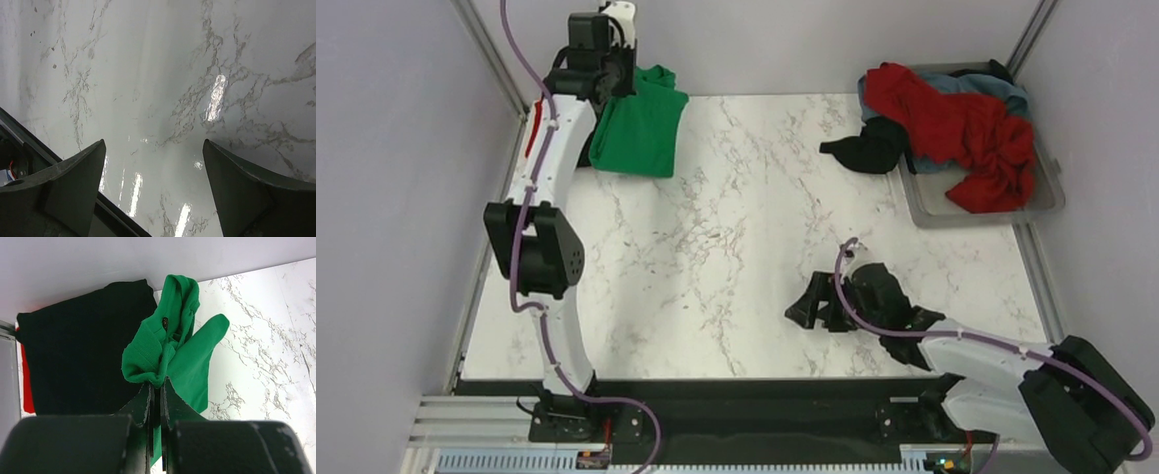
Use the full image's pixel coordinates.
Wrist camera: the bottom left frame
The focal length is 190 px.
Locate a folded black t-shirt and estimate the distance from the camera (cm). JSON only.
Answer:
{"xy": [81, 359], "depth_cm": 34.1}

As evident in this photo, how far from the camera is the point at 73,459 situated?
3.0 cm

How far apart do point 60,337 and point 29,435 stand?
35.0 centimetres

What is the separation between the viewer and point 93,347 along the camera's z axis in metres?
0.342

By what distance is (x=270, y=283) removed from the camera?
1.306ft

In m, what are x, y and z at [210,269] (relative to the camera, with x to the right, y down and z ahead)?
(0.098, -0.170, 0.377)

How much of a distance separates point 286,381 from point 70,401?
1.323 ft

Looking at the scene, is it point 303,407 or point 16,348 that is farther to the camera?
point 16,348

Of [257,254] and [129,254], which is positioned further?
[257,254]

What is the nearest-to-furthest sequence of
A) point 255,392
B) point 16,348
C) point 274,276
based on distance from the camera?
point 255,392 < point 274,276 < point 16,348

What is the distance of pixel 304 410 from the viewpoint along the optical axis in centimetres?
35.8

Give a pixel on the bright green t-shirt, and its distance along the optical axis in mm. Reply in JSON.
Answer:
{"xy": [185, 353], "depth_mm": 157}

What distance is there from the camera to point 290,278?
39.6 centimetres

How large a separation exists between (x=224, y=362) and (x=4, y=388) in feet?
1.569

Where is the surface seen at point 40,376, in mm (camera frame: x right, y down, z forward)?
(-211, 36, 336)

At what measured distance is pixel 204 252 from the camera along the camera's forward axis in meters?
0.322

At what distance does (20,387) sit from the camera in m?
0.430

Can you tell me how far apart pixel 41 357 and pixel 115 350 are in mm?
131

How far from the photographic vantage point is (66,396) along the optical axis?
0.337 m
